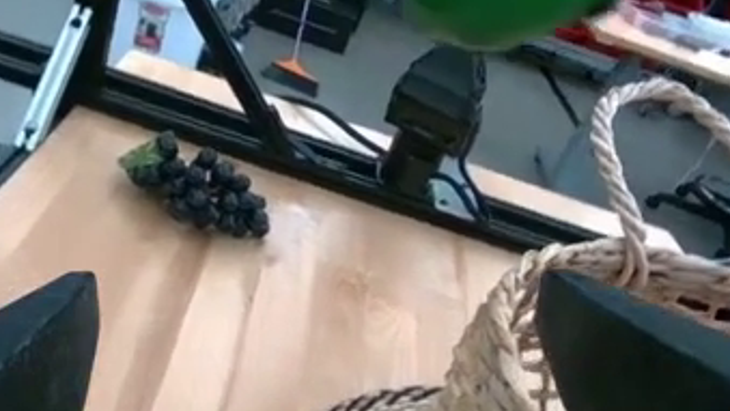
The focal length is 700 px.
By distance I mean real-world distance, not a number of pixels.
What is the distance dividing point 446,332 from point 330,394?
148 millimetres

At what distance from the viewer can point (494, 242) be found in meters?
0.764

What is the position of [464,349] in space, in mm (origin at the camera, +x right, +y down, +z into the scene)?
(44, 67, 338)

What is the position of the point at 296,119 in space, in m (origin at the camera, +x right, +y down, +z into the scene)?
(-0.083, -0.101, 0.817)

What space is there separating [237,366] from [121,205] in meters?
0.191

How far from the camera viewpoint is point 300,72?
9.865 feet

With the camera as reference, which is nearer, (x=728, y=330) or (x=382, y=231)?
(x=728, y=330)

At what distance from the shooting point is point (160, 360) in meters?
0.462

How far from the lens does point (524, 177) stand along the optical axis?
3.093 metres

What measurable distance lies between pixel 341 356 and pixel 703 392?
47.1 centimetres

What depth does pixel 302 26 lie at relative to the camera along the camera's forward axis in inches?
133.24

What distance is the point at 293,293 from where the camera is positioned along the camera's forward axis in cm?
57.5

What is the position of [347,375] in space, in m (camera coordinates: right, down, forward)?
(-0.015, 0.125, 0.524)

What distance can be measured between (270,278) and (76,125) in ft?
0.852

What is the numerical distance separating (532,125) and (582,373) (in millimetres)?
3647

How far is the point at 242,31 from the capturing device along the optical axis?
3.027 meters

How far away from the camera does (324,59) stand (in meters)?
3.343

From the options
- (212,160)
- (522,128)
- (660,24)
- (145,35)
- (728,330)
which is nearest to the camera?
(728,330)

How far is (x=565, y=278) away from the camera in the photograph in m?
0.108

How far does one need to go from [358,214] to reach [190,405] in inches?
12.47

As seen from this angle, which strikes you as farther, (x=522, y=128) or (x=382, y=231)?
(x=522, y=128)

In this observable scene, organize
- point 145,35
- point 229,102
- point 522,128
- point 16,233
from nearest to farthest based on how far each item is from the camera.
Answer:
point 16,233, point 229,102, point 145,35, point 522,128

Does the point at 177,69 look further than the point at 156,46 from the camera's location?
No
